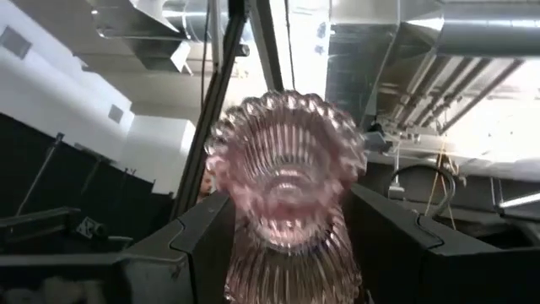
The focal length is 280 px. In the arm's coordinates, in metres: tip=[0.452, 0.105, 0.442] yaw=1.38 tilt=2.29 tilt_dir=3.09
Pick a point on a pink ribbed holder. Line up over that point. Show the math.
Pink ribbed holder: at (285, 160)
Spot straight below the gripper: (292, 222)
Offset right in the image ≈ -0.005 m
Offset up in the image ≈ -0.005 m (measured parallel to the ground, though from here the point appears above the landing spot)
Image right, in the arm's axes = (cos(yaw), sin(yaw)) = (cos(1.38), sin(1.38)) = (0.190, 0.982)
Image up, in the arm's axes = (-sin(yaw), cos(yaw)) = (-0.982, 0.190)
Move = offset right · image right + offset up · image up = -0.005 · (0.190, 0.982) + (-0.005) · (-0.982, 0.190) = (0.004, -0.006) m
Goal = tip + move = (0.452, 0.105) + (0.004, -0.006) = (0.456, 0.099) m
Distance to move = √(0.004² + (-0.006)²) = 0.007 m
Lined up to begin with (within 0.02 m)? 0.007 < 0.02, so yes
